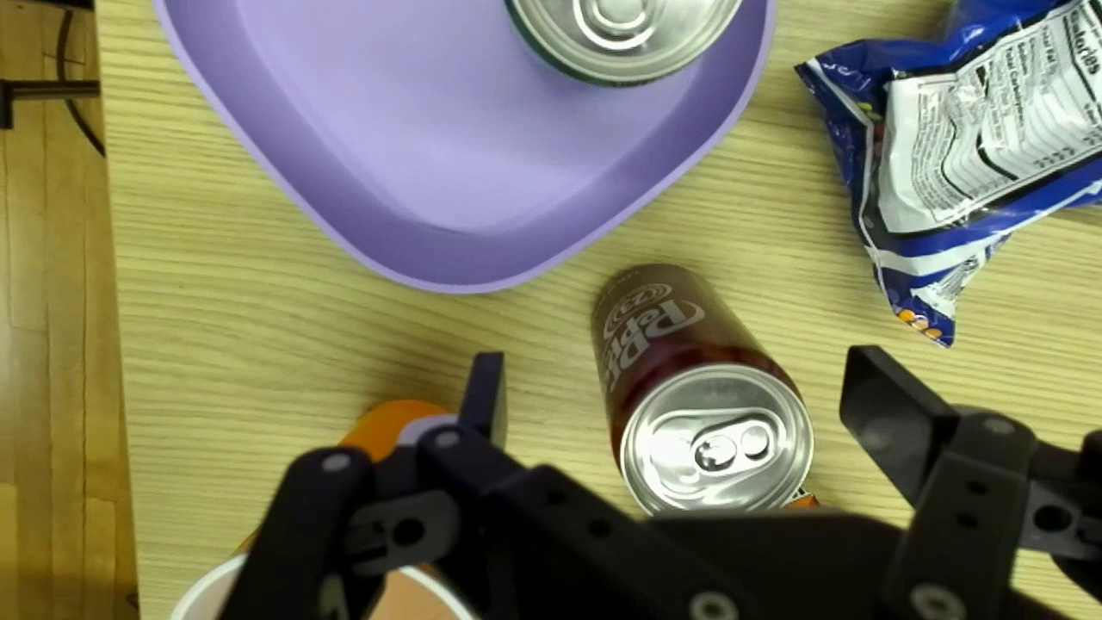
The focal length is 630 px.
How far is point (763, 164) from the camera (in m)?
0.25
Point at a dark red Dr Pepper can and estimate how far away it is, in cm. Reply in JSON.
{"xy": [709, 423], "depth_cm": 16.4}
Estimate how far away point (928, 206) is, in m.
0.20
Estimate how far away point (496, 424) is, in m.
0.13
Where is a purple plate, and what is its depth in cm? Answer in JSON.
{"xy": [465, 162], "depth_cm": 24.8}
